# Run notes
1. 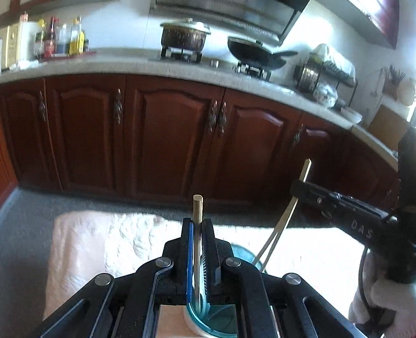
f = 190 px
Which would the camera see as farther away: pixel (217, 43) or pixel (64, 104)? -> pixel (217, 43)
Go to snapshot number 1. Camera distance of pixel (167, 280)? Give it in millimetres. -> 71 mm
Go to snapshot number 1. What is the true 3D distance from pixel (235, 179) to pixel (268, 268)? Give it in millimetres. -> 668 mm
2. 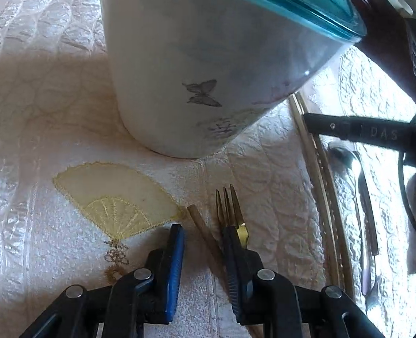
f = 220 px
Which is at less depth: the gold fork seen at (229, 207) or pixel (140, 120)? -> pixel (140, 120)
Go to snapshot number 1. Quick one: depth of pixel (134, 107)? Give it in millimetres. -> 714 mm
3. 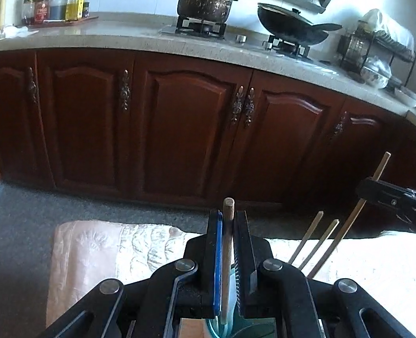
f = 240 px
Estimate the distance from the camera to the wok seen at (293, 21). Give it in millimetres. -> 757 mm
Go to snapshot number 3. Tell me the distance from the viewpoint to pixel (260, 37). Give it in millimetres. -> 1117 mm
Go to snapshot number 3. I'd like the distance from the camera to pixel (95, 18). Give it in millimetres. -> 924 mm
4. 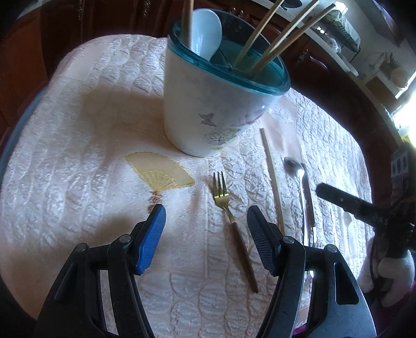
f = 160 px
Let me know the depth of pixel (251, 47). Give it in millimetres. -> 137 mm
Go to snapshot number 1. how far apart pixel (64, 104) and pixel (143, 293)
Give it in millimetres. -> 889 mm
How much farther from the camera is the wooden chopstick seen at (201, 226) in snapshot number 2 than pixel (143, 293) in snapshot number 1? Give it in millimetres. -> 66 mm
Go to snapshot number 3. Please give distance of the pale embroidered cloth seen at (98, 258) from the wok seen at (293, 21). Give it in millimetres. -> 953 mm
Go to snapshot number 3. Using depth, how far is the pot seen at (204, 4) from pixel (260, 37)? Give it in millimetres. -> 492 mm
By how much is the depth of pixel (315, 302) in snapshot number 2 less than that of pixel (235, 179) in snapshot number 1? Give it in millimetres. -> 934 mm
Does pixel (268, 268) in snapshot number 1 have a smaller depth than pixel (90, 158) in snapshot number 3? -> yes
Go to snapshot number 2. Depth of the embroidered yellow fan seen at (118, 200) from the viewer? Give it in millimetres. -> 111 mm
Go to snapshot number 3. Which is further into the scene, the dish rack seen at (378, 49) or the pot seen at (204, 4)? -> the dish rack
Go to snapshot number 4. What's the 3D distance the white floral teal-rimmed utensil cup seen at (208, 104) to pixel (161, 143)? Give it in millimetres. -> 83 mm
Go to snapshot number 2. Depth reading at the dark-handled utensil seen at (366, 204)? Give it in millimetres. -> 186 mm
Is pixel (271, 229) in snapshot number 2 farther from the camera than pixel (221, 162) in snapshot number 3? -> no
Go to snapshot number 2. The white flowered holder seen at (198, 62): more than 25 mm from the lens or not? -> yes
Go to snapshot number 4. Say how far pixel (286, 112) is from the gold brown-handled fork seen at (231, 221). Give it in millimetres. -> 243 mm
